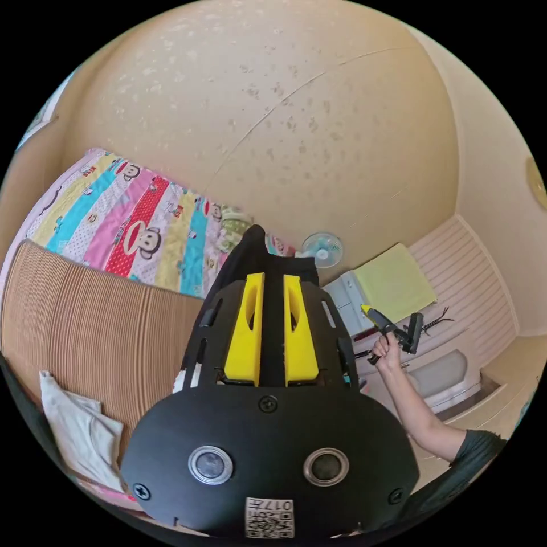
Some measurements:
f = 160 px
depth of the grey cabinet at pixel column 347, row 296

245.3 cm.

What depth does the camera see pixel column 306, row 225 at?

161.9 cm.

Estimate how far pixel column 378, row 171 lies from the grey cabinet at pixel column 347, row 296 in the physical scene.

186.8 cm.

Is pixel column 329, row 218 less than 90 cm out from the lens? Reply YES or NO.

NO.

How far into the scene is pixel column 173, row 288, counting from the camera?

67.1 cm.

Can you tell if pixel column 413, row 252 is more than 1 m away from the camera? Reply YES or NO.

YES.

